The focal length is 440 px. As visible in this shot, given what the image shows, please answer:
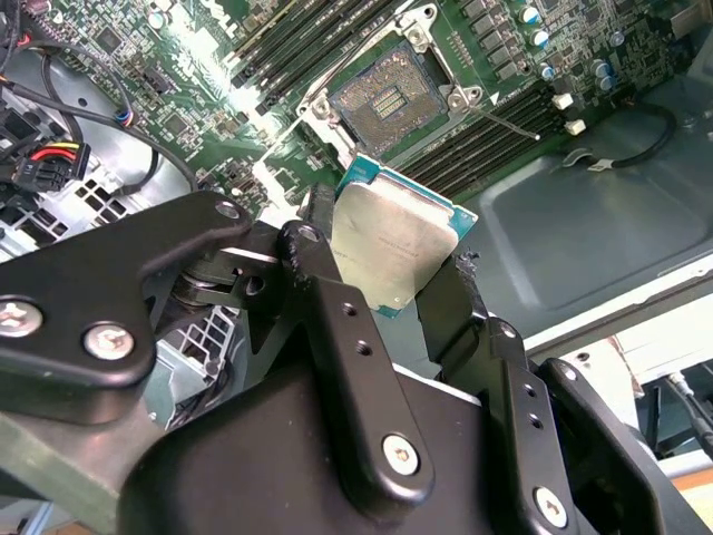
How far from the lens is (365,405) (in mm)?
68

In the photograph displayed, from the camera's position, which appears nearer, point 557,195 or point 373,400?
point 373,400

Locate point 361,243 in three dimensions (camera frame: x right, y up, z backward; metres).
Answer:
(0.002, 0.007, -0.144)

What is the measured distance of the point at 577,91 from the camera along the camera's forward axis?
10.77 inches

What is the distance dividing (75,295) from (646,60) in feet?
1.050

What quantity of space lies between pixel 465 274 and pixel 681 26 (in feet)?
0.689

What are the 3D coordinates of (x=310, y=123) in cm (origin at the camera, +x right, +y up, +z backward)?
(-2.8, 8.9, -27.5)

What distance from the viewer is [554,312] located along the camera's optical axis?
205 millimetres

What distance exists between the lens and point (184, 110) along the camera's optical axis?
286mm

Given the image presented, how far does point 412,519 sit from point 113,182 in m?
0.339

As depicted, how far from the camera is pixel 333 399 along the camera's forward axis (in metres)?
0.071

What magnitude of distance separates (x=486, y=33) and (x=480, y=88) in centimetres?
3.1

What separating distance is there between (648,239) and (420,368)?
12.6 cm

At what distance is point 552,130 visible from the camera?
0.287m

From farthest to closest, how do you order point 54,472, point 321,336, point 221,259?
1. point 221,259
2. point 321,336
3. point 54,472

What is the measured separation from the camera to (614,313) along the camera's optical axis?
18.4 cm

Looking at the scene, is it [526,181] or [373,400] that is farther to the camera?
[526,181]

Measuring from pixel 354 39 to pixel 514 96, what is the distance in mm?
105

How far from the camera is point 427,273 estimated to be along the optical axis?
0.150 m

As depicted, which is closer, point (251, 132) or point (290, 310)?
point (290, 310)

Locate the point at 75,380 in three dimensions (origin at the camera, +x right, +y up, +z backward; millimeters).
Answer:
(-36, -15, -56)

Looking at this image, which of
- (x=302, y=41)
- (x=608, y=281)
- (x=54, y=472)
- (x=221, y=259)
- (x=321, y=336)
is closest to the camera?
(x=54, y=472)

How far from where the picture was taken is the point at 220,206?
10.5 cm
